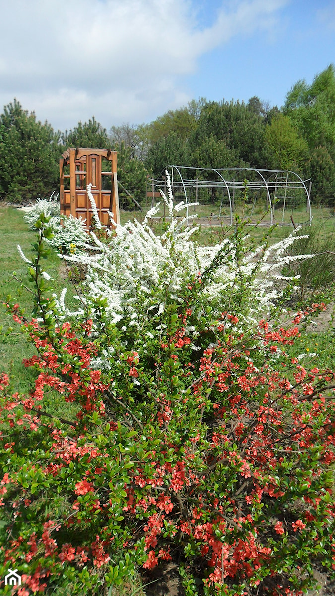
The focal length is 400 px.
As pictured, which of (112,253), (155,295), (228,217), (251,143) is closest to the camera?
(155,295)

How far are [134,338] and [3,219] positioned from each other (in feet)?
37.2

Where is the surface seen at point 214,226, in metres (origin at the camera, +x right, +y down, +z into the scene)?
(1.19, -1.80, 10.20)

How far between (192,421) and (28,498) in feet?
3.07

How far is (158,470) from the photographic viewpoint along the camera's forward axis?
1.60 metres

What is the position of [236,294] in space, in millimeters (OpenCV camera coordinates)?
(466, -25, 2711)

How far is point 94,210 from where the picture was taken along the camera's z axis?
406cm

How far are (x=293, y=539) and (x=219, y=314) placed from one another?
1.32m

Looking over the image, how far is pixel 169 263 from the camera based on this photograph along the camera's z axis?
2.86 meters

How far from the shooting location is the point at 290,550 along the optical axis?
1.52 meters

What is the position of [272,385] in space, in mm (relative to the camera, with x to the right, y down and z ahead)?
(559, 463, 2150)

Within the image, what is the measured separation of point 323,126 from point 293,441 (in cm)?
3047

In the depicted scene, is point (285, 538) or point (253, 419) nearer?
point (285, 538)

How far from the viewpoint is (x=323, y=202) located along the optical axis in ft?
72.8

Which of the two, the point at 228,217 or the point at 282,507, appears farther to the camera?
the point at 228,217

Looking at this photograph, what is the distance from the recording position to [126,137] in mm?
36406

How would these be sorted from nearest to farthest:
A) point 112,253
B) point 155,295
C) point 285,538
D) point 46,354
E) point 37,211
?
point 285,538 → point 46,354 → point 155,295 → point 112,253 → point 37,211

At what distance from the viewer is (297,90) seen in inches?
1166

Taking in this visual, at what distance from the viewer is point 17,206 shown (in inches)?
653

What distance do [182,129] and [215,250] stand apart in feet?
119

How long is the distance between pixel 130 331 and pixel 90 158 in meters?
7.88

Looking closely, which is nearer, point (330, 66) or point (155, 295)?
point (155, 295)

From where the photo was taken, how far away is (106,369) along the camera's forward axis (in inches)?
101
